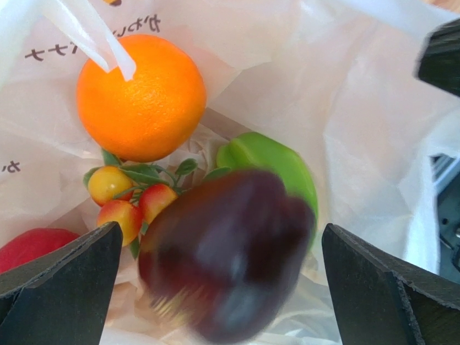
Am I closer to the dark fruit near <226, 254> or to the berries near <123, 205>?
the dark fruit

